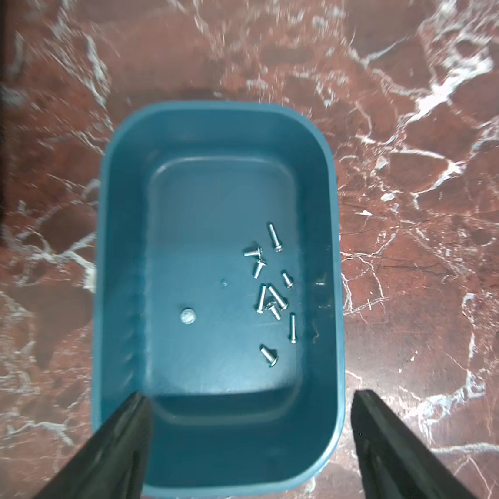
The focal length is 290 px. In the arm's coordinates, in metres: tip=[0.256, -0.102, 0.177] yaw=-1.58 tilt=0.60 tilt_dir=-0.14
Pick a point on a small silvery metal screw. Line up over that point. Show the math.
Small silvery metal screw: pixel (276, 242)
Going straight down, the gripper lands at: (233, 324)
Offset right in the image: about 0.038 m
Offset up in the image: about 0.066 m
Image right, in the arm's axes = (cos(yaw), sin(yaw)) = (cos(-1.58), sin(-1.58)) = (-0.009, -1.000)
Image up, in the arm's axes = (-sin(yaw), cos(yaw)) = (1.000, -0.009)
Move = offset right * image right + offset up * image up = 0.038 * (-0.009, -1.000) + 0.066 * (1.000, -0.009) = (0.066, -0.039) m
Goal = tip + move = (0.256, -0.102) + (0.066, -0.039) = (0.322, -0.141) m
Length of the move = sqrt(0.066^2 + (-0.039)^2) = 0.077 m
Lined up to begin with (within 0.02 m)? 0.077 >= 0.02, so no
